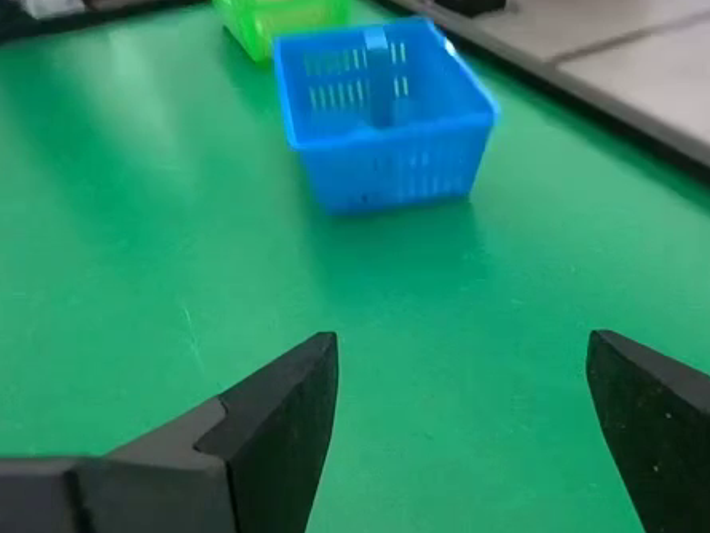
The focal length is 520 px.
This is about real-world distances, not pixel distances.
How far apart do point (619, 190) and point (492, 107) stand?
0.101m

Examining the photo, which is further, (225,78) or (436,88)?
(225,78)

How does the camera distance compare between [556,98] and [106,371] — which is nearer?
[106,371]

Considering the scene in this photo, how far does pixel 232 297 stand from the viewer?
0.875ft

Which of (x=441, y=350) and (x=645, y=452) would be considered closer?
(x=645, y=452)

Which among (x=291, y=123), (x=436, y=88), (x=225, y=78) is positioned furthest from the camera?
(x=225, y=78)

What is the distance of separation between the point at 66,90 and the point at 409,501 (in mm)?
453

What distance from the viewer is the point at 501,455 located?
190 millimetres

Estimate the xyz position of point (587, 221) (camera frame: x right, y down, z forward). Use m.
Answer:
(0.132, -0.026, 0.280)

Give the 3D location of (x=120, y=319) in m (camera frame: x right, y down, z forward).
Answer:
(-0.113, 0.026, 0.263)

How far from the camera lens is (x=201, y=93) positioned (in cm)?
44.1

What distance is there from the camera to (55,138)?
15.88 inches

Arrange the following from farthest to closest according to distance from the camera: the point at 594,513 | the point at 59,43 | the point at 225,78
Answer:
the point at 59,43 → the point at 225,78 → the point at 594,513

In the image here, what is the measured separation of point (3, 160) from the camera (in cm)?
38.6

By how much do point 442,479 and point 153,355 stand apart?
141mm

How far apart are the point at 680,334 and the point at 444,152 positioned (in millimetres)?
146

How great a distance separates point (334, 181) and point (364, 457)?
144mm

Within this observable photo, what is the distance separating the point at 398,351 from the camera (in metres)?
0.231

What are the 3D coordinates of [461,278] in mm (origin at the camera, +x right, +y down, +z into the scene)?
(55, 6, 259)

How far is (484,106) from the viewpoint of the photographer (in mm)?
276

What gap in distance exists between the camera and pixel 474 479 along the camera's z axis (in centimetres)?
18.5

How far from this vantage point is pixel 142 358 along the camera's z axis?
24.4 cm

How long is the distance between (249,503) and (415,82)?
1.186 feet
